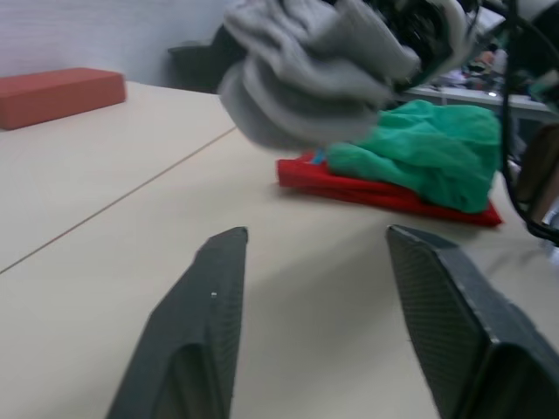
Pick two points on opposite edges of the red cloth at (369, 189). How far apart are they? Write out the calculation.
Actual size ≈ 23.0 cm
Endpoints: (277, 165), (498, 224)
Size in the image = √((498 − 277)² + (224 − 165)²) = 229 px
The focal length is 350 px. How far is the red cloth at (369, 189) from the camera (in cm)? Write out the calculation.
Depth = focal length × actual size / size in the image = 350 × 23.0 / 229 = 35.2 cm
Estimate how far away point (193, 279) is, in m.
0.067
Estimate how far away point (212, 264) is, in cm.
7.1
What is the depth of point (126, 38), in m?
0.781
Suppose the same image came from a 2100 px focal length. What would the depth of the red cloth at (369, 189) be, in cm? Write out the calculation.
Depth = focal length × actual size / size in the image = 2100 × 23.0 / 229 = 210.9 cm
